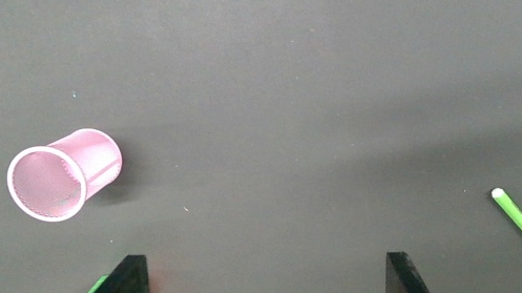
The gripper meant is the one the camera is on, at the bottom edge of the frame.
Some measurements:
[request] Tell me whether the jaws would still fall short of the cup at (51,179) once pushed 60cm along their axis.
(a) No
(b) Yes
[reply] a
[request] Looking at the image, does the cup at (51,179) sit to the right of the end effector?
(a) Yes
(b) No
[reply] b
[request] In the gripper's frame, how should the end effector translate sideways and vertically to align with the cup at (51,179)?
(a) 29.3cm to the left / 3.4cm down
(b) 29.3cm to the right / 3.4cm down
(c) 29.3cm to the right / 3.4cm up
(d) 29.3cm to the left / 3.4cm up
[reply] a
